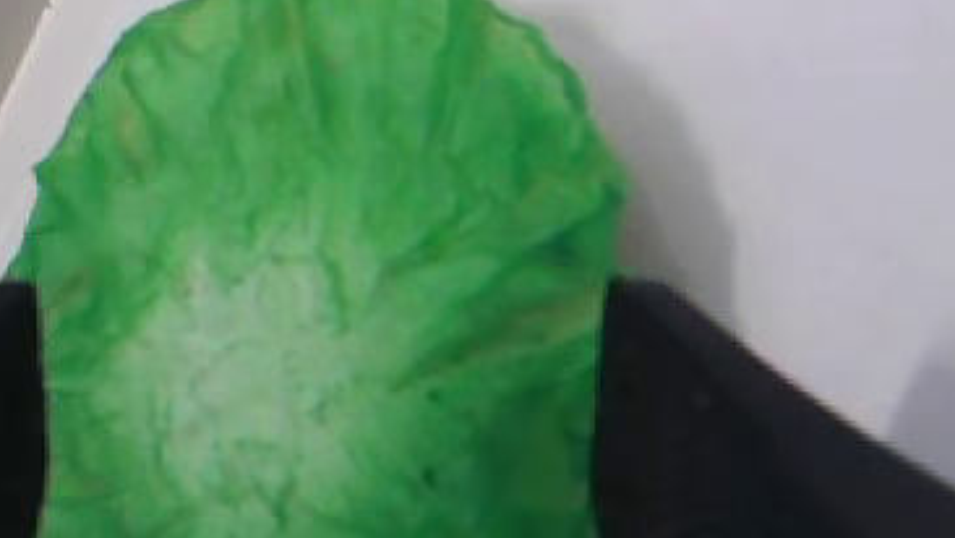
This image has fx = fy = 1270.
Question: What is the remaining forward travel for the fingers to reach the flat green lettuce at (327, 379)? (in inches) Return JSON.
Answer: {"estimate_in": 2.1}

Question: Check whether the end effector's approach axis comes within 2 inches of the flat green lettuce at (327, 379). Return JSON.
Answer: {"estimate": true}

